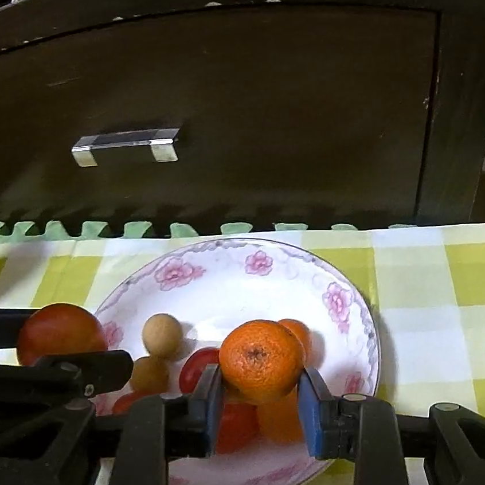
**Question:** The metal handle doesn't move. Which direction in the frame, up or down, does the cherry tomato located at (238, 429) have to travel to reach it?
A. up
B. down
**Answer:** A

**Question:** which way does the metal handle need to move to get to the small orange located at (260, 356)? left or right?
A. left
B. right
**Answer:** B

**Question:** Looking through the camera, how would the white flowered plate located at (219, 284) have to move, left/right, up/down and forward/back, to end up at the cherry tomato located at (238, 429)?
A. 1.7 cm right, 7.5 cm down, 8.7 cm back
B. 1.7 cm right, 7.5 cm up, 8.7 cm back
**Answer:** A

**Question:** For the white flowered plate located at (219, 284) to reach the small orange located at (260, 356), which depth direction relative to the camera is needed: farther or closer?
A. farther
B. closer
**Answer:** B

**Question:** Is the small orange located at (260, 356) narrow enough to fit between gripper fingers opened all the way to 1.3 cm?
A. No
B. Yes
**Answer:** A

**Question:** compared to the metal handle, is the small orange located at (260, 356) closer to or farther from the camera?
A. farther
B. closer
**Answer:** B

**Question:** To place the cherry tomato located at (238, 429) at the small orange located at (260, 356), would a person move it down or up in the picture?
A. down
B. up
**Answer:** B

